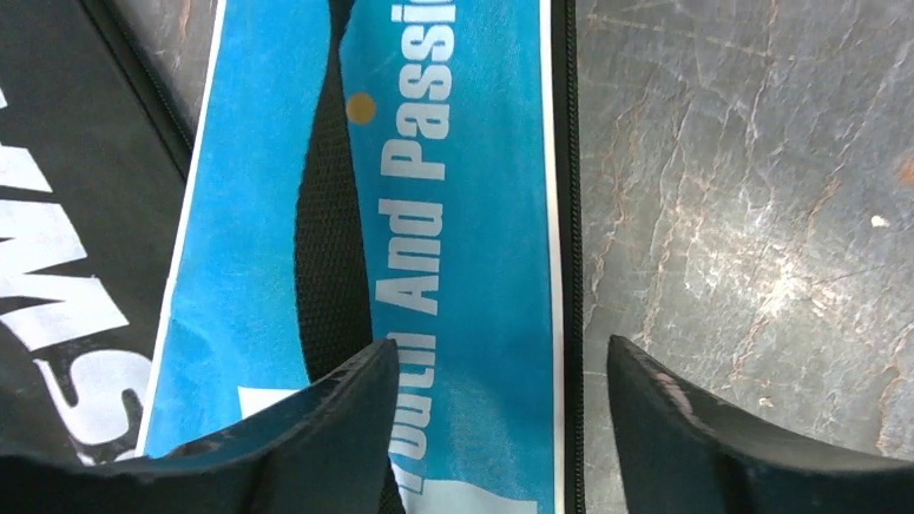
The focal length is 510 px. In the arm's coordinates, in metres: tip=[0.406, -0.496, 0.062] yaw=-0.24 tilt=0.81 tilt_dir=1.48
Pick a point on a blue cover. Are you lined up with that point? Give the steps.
Blue cover: pixel (472, 236)
Spot straight below the gripper: (501, 348)
Error right in the image ≈ -0.007 m
Error up in the image ≈ 0.033 m
Image right, in the arm's axes = (cos(yaw), sin(yaw)) = (cos(-0.24), sin(-0.24)) = (0.971, -0.238)
Image up, in the arm's axes = (-sin(yaw), cos(yaw)) = (0.238, 0.971)
Move = error right × image right + error up × image up = -0.007 × (0.971, -0.238) + 0.033 × (0.238, 0.971) = (0.001, 0.034) m
Target = tip + move = (0.406, -0.496) + (0.001, 0.034) = (0.407, -0.462) m
Distance to move = √(0.001² + 0.034²) = 0.034 m
Lined up (within 0.02 m)? 0.034 ≥ 0.02, so no
